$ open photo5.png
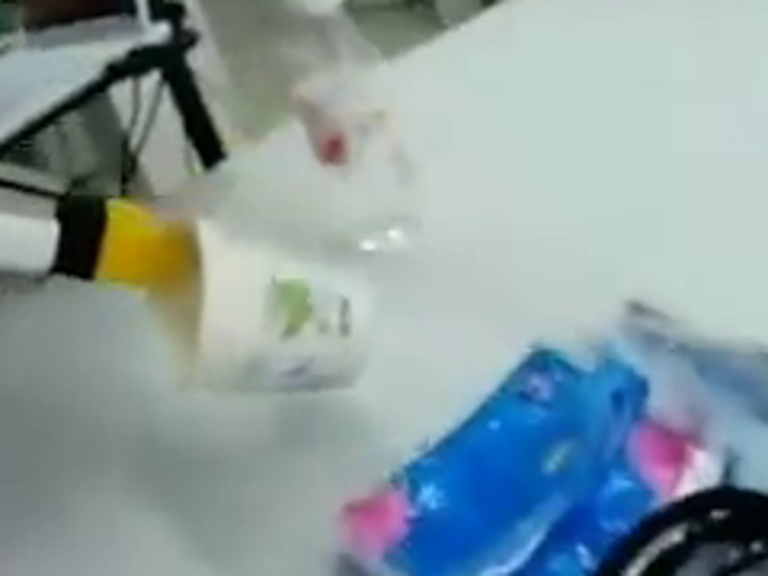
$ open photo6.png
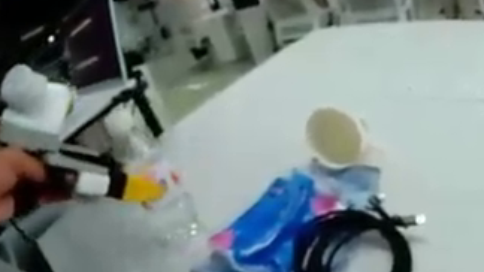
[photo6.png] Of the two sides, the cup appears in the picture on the right.
